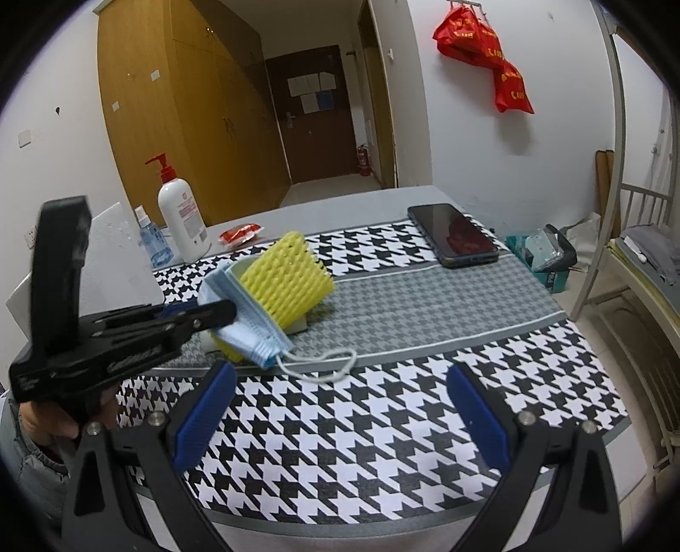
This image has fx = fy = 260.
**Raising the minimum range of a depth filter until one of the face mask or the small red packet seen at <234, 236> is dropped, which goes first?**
the face mask

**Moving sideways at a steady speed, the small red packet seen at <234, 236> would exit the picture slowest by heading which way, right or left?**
right

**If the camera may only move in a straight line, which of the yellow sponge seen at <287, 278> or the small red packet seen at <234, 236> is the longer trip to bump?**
the small red packet

